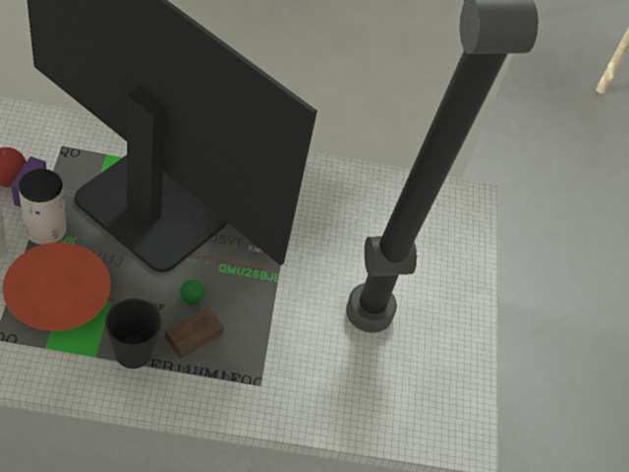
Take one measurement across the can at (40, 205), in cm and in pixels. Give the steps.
True size: about 6.3 cm
Opposite edges: (21, 208), (63, 203)
Apparent size = sqrt((63 - 21)^2 + (208 - 203)^2) = 42 px
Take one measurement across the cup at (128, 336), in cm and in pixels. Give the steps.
True size: about 10.2 cm
Opposite edges: (119, 363), (141, 299)
Apparent size = sqrt((141 - 119)^2 + (363 - 299)^2) = 68 px
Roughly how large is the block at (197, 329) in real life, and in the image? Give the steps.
True size: about 8.4 cm
Opposite edges: (170, 345), (217, 319)
Apparent size = sqrt((217 - 170)^2 + (345 - 319)^2) = 54 px
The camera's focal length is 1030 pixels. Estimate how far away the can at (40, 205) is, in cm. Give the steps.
Depth = focal length * true size / apparent size = 1030 * 6.3 / 42 = 154.5 cm
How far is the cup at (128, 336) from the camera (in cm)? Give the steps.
Depth = focal length * true size / apparent size = 1030 * 10.2 / 68 = 154.5 cm
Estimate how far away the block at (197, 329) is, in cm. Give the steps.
Depth = focal length * true size / apparent size = 1030 * 8.4 / 54 = 160.2 cm
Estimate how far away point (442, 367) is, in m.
1.632
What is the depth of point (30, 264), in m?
1.620
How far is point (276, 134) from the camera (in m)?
1.349
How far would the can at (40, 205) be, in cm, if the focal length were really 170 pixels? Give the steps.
Depth = focal length * true size / apparent size = 170 * 6.3 / 42 = 25.5 cm
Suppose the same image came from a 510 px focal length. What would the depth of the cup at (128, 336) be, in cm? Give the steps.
Depth = focal length * true size / apparent size = 510 * 10.2 / 68 = 76.5 cm
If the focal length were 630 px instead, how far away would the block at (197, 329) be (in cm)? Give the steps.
Depth = focal length * true size / apparent size = 630 * 8.4 / 54 = 98.0 cm
